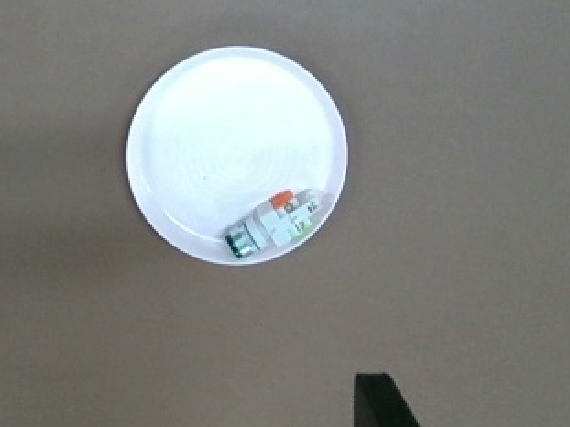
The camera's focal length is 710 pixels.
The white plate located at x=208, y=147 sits 596 mm from the camera.
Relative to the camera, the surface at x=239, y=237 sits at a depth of 600 mm.
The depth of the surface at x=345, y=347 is 659 mm.
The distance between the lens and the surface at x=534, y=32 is 612 mm.
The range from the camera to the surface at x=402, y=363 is 669 mm.
